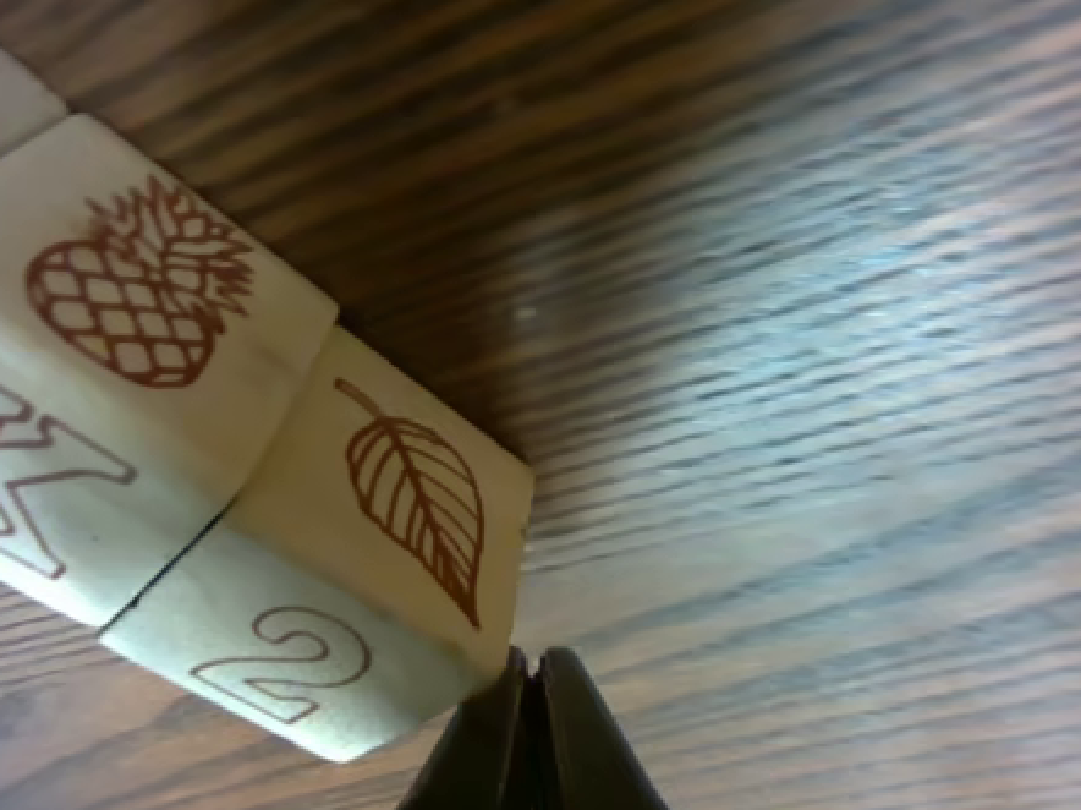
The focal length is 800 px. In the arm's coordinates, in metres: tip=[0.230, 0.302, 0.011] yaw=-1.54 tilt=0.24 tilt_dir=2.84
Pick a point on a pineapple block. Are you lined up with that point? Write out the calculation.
Pineapple block: pixel (72, 338)
Going straight down, the gripper lands at: (538, 570)
Error right in the picture ≈ -0.037 m
Error up in the picture ≈ 0.050 m
Picture right, in the arm's axes = (cos(yaw), sin(yaw)) = (cos(-1.54), sin(-1.54)) = (0.031, -1.000)
Picture up, in the arm's axes = (-sin(yaw), cos(yaw)) = (1.000, 0.031)
Move = error right · picture right + error up · picture up = -0.037 · (0.031, -1.000) + 0.050 · (1.000, 0.031) = (0.049, 0.039) m
Target = tip + move = (0.230, 0.302) + (0.049, 0.039) = (0.279, 0.341) m
Distance to move = √(0.049² + 0.039²) = 0.063 m
Lined up (within 0.02 m)? 0.063 ≥ 0.02, so no
